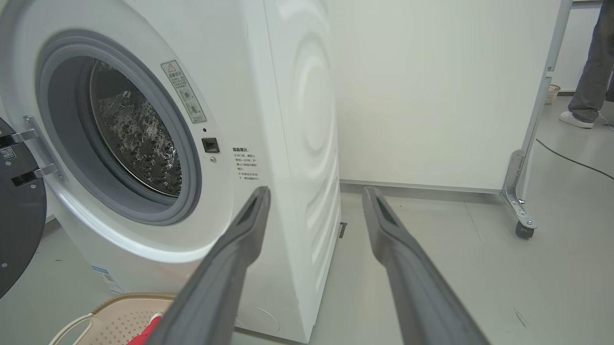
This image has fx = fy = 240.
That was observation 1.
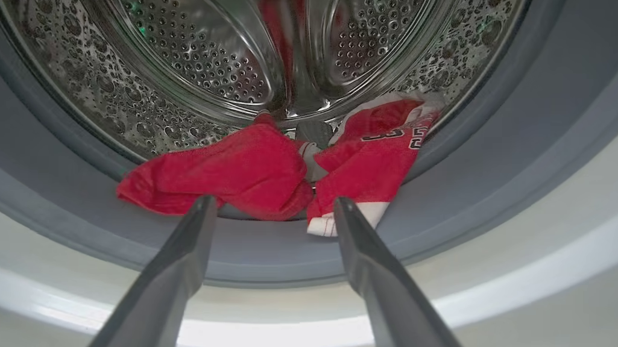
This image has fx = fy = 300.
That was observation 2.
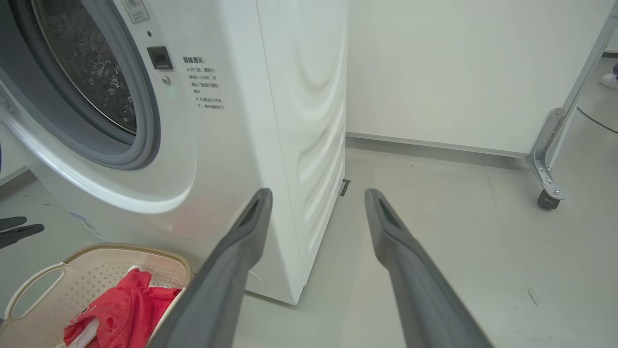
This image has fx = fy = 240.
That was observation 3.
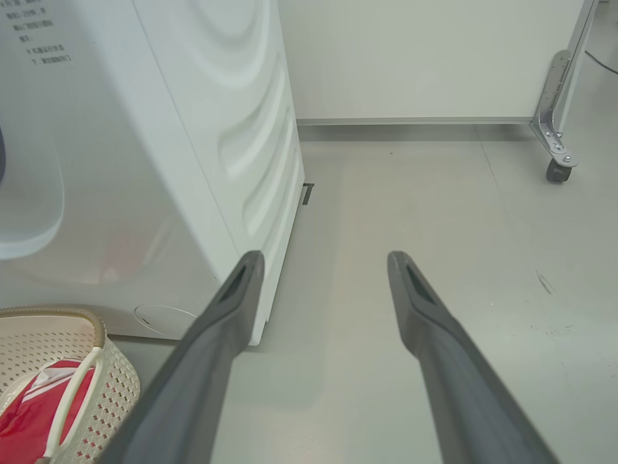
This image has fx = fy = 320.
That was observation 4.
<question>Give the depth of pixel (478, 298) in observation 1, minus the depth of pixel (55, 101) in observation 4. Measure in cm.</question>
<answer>34 cm</answer>
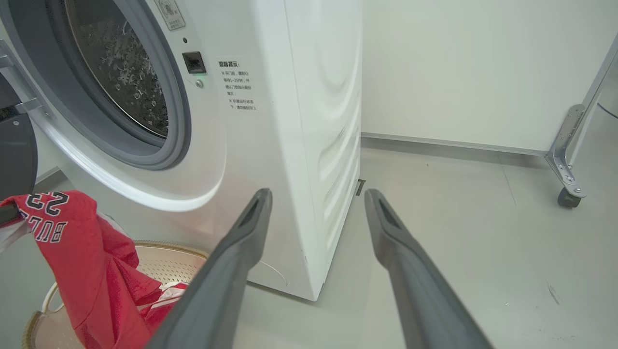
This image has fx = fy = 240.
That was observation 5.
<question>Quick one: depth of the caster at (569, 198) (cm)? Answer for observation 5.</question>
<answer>60 cm</answer>
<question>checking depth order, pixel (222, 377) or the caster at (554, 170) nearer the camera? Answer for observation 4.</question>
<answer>pixel (222, 377)</answer>
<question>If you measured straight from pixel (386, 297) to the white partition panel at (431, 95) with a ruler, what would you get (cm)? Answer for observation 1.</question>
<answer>61 cm</answer>
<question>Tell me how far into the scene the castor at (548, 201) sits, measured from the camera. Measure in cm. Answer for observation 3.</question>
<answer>62 cm</answer>
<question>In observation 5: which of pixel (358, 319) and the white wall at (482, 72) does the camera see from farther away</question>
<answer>the white wall at (482, 72)</answer>
